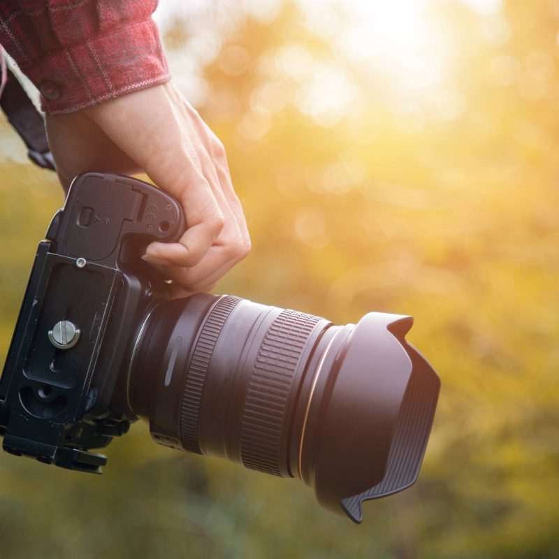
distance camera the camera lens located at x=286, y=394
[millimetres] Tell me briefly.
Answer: Along the camera's viewing axis, the camera lens located at x=286, y=394 is 527 millimetres out.
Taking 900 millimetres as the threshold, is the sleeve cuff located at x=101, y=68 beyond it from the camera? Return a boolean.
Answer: false
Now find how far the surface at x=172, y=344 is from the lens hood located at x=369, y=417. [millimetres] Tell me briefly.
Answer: Between the lens hood located at x=369, y=417 and the surface at x=172, y=344, the distance is 111 millimetres.
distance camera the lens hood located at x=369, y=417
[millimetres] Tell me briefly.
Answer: The lens hood located at x=369, y=417 is at a depth of 502 millimetres.
